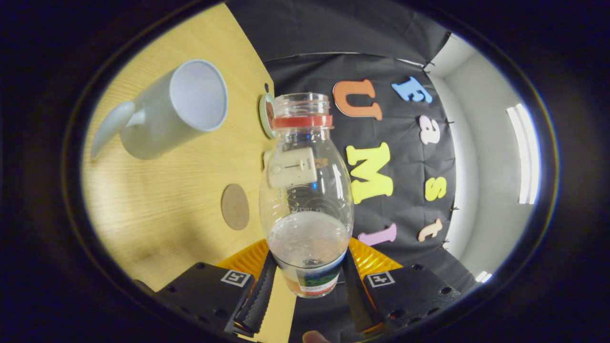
(1) Report the depth value at the black cloth wall at <405, 157>. Round it. Reply in plain English.
Solution: The camera is separated from the black cloth wall at <405, 157> by 89 cm.
(2) How much distance separates the camera from the round brown coaster at <234, 206>? Round it. Reply in plain English.
Solution: The photo places the round brown coaster at <234, 206> at a depth of 31 cm.
(3) Camera distance of the spot at pixel <291, 136>? Round it. Reply in plain English.
Solution: The camera sees the spot at pixel <291, 136> at a depth of 8 cm.
(4) Between the spot at pixel <240, 243> and the spot at pixel <317, 216>, which is nearer the lens? Reply in plain English.
Solution: Looking at the spot at pixel <317, 216> and the spot at pixel <240, 243>, the camera sits closer to the spot at pixel <317, 216>.
(5) Check whether the distance from the camera to the spot at pixel <218, 273> exceeds 13 cm. Reply YES or NO.
Solution: NO
(6) How far does the camera sit from the spot at pixel <176, 201>? Round it. Reply in plain English.
Solution: The distance between the lens and the spot at pixel <176, 201> is 16 cm.
